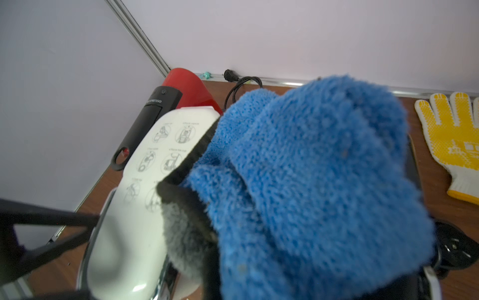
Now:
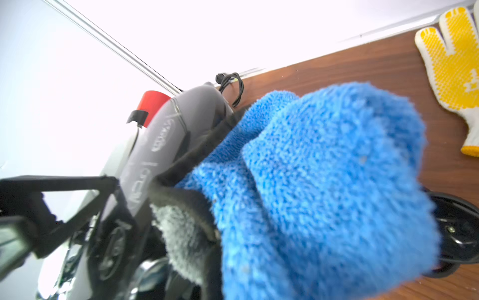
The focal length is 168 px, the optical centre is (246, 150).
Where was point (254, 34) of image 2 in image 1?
[288, 51]
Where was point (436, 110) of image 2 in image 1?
[429, 160]
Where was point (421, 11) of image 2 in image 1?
[418, 86]
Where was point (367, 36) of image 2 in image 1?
hidden
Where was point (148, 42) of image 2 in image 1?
[161, 8]
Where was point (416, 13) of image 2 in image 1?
[414, 86]
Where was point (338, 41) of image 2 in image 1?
hidden
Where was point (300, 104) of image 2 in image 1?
moved
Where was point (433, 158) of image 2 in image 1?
[429, 194]
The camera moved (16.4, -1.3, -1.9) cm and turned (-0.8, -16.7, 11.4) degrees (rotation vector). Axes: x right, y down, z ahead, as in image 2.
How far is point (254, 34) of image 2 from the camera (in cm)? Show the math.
Same point in image 1: (288, 51)
Lens distortion: small, but non-square pixels can throw off triangulation
Depth ≈ 42.4 cm
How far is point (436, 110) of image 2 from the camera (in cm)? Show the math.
Same point in image 1: (429, 160)
Lens distortion: small
Without the rotation = (429, 160) rotated by (0.8, 16.7, -11.4) degrees = (590, 99)
Parallax in x = 590 - 436 = 154 px
Pixels from centre = 590 - 246 = 344 px
Depth = (focal length · move right - pixels from centre · move ahead) / parallax = (168 · 16.4 - 344 · (-1.9)) / 154 = (2755.2 - (-653.6)) / 154 = 3408.8 / 154 = 22.1 cm
